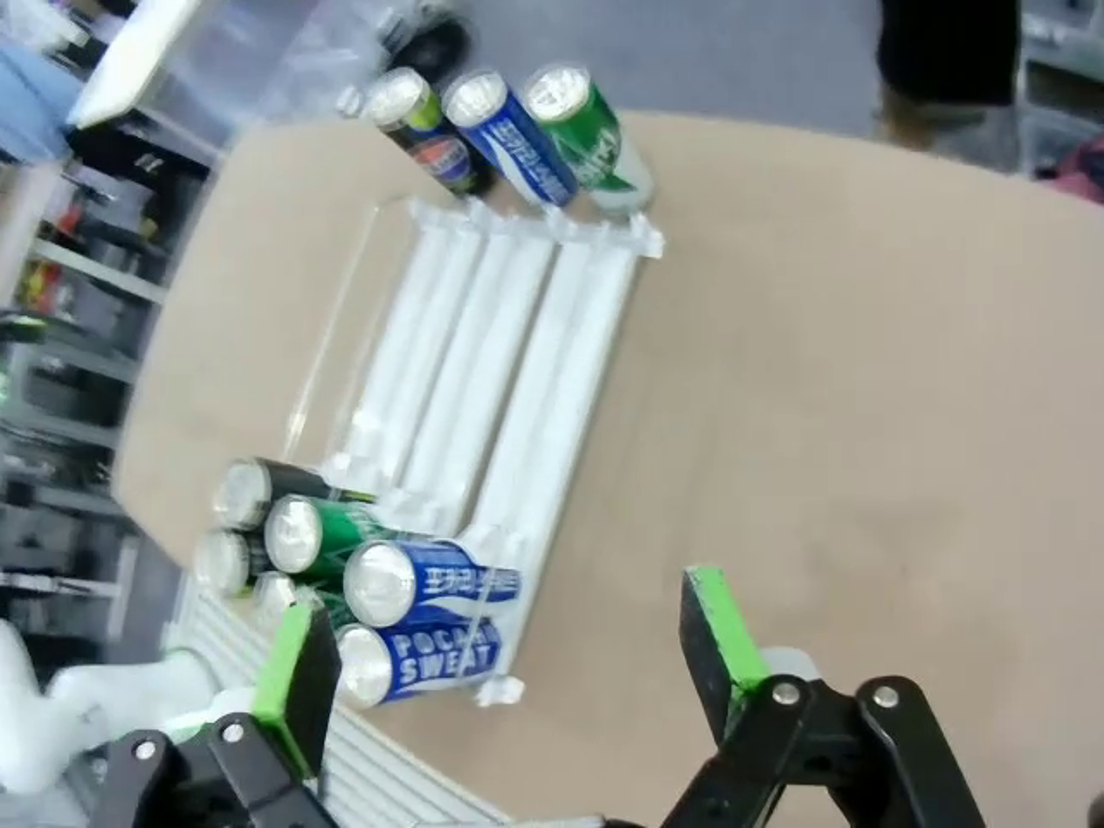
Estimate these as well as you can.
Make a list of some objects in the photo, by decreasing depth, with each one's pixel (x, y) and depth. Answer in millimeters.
- white can rack: [370, 780]; 667 mm
- white can rack: [471, 414]; 509 mm
- black soda can: [402, 104]; 439 mm
- black soda can: [247, 492]; 415 mm
- blue soda can: [482, 106]; 408 mm
- green soda can: [273, 592]; 393 mm
- green soda can: [307, 537]; 387 mm
- green soda can: [564, 100]; 374 mm
- blue soda can: [387, 583]; 351 mm
- blue soda can: [378, 666]; 345 mm

